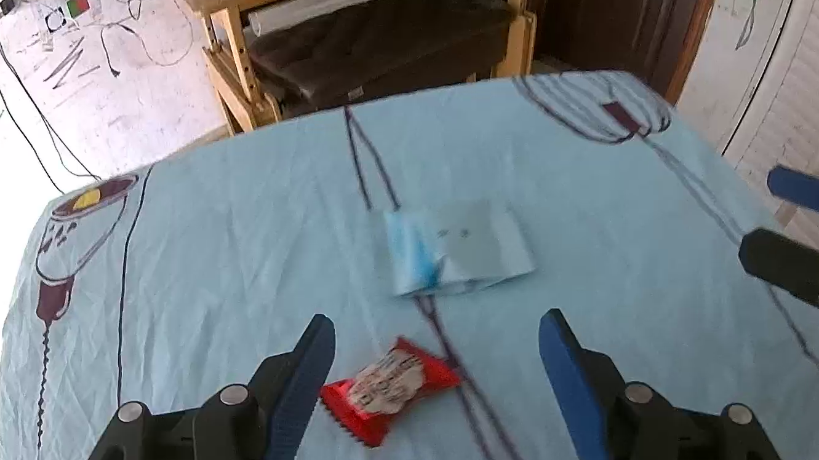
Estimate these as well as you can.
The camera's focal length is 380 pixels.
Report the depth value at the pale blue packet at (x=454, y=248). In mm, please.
Approximately 171 mm
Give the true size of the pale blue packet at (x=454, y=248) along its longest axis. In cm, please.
Approximately 7 cm
